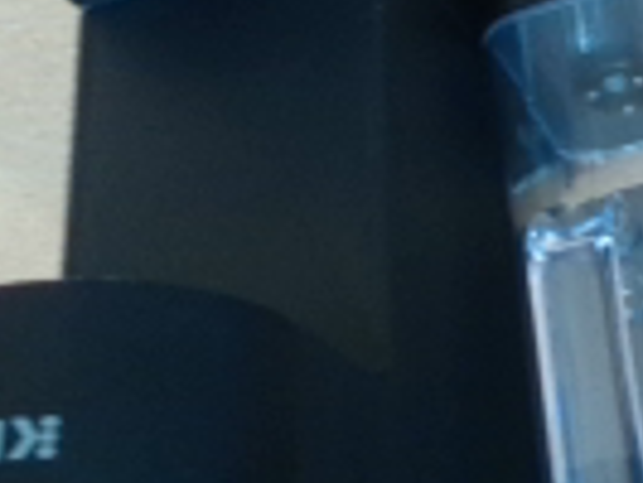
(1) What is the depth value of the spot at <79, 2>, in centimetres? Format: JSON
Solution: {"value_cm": 53.8}
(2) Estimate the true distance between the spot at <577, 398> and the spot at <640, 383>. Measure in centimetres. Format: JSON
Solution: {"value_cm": 1.9}
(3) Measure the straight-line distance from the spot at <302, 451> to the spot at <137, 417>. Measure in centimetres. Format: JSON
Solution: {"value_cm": 4.5}
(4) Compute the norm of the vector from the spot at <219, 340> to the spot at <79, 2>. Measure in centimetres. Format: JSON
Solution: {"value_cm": 21.7}
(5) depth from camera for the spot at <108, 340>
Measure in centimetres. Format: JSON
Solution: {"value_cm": 34.9}
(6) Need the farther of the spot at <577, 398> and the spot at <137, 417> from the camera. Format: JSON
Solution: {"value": "spot at <577, 398>"}
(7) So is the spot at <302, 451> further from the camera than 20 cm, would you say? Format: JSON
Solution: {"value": true}
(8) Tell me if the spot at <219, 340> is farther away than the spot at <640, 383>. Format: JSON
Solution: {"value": false}
